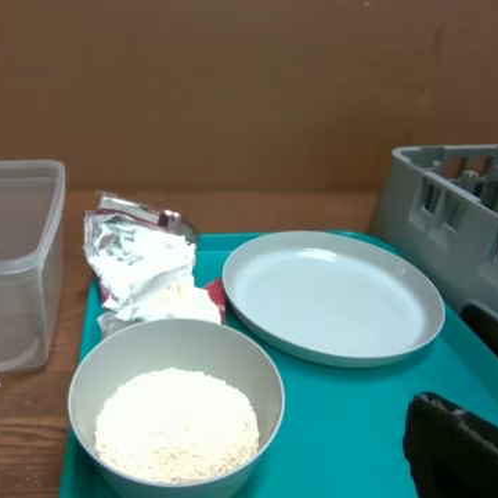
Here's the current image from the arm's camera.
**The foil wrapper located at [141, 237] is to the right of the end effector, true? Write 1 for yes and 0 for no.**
0

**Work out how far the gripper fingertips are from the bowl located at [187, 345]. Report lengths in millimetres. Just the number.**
210

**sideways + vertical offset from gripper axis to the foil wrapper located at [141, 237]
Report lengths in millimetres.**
left: 46, down: 89

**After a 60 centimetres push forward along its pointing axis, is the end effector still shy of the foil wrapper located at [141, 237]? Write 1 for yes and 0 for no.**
0

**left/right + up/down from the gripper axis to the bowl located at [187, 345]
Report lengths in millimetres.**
left: 5, down: 118

